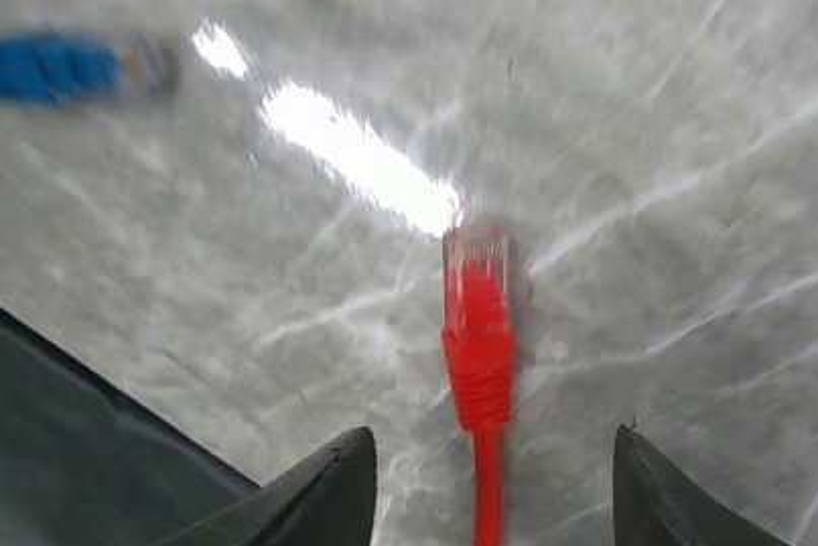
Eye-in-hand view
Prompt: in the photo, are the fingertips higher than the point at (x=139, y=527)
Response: yes

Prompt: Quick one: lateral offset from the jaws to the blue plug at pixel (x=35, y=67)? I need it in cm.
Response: 9.5 cm to the left

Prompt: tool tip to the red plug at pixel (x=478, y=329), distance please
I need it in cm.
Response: 2.8 cm

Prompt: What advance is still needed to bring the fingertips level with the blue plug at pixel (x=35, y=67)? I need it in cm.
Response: 6.8 cm

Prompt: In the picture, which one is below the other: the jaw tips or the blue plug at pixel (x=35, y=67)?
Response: the jaw tips

